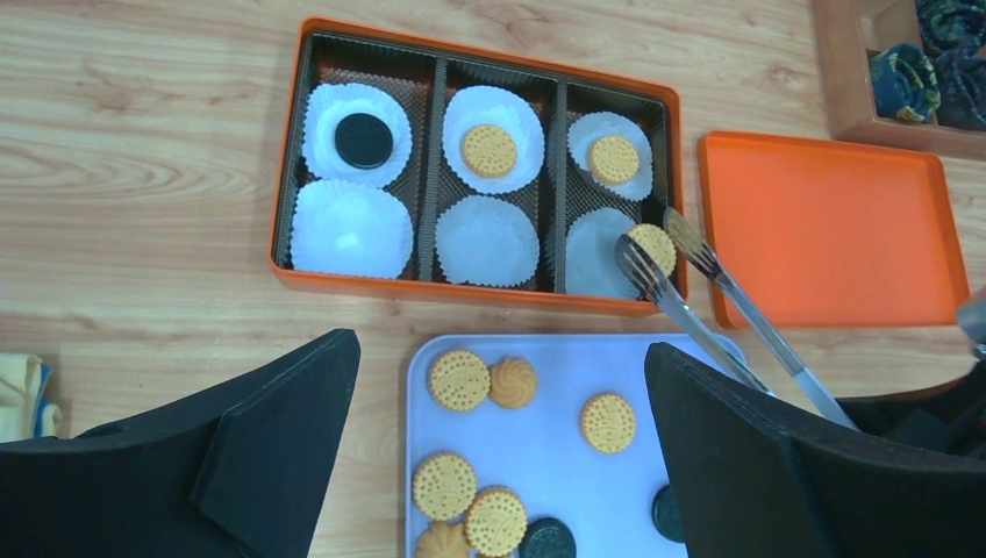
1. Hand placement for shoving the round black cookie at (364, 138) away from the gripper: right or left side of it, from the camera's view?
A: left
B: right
B: right
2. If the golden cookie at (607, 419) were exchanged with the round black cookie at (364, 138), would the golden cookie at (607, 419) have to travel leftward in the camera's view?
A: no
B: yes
B: yes
